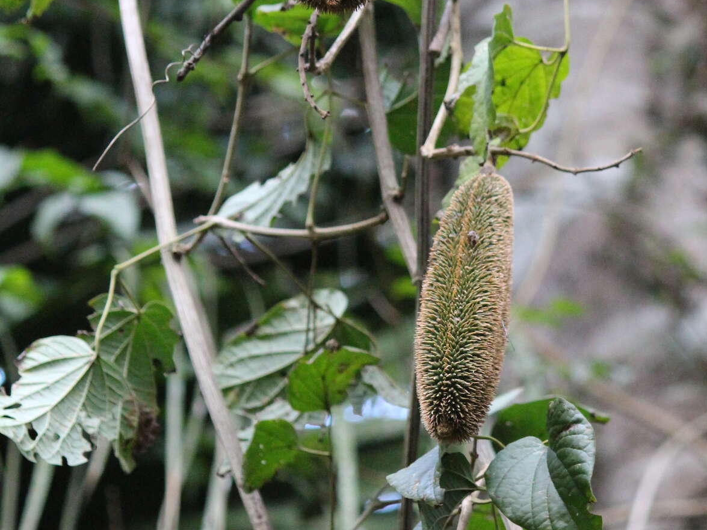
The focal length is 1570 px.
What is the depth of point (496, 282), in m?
0.80
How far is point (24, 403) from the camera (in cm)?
99.3
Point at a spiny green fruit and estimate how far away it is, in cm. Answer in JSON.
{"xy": [464, 308], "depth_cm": 79.2}
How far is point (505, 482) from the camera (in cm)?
81.4
